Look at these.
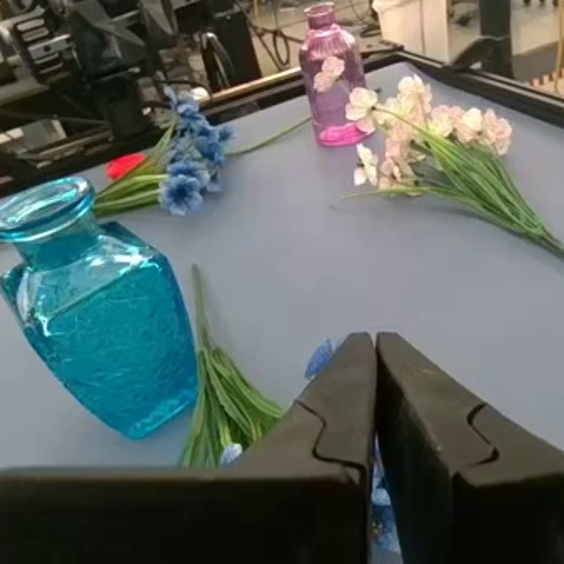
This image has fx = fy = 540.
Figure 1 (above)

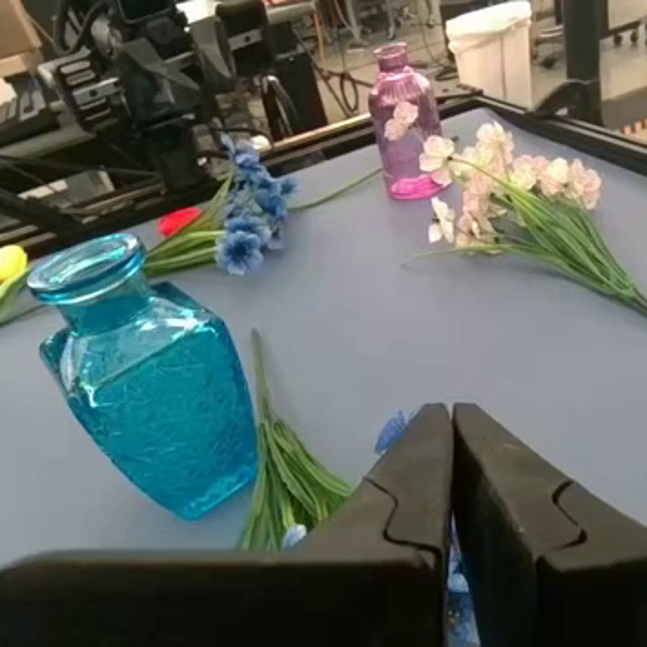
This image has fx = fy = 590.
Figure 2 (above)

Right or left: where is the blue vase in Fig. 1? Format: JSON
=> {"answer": "left"}
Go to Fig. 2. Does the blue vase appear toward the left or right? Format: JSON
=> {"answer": "left"}
